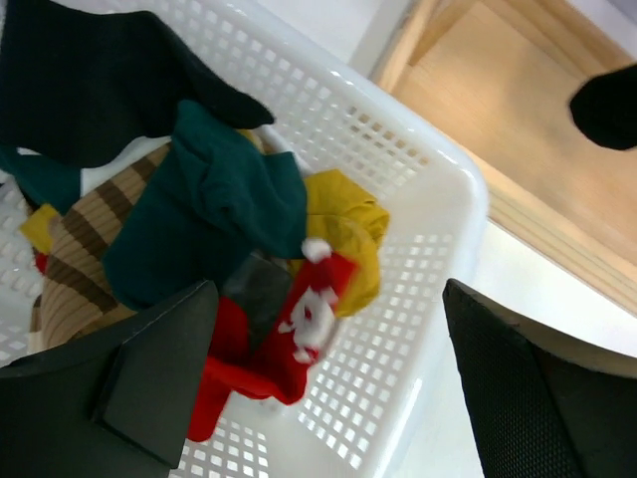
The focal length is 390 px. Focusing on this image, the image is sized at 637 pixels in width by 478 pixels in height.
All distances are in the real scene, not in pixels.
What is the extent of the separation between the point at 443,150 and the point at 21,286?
302 mm

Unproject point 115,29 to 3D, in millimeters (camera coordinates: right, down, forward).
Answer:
(-128, -129, 236)

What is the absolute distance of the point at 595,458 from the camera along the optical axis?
0.215 ft

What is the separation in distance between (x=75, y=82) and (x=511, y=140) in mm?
393

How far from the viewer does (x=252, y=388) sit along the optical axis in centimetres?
21.7

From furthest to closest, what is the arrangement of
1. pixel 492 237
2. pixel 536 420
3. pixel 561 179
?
1. pixel 561 179
2. pixel 492 237
3. pixel 536 420

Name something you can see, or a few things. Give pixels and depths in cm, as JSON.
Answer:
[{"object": "dark teal sock", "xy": [209, 209], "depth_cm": 23.4}, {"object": "black sock", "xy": [90, 80], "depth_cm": 22.6}]

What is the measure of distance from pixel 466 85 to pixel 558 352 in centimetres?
38.6

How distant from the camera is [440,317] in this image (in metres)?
0.245

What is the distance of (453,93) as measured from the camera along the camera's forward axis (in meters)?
0.397

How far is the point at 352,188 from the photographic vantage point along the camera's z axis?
0.292m

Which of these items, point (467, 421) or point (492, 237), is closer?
point (467, 421)

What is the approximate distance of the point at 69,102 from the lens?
8.72 inches

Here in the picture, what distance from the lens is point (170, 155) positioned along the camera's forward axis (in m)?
0.246

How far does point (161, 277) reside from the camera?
0.233m

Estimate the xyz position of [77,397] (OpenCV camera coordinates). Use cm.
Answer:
(-4.5, 2.9, 7.0)

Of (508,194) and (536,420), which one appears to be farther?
(508,194)

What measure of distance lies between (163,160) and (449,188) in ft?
0.635
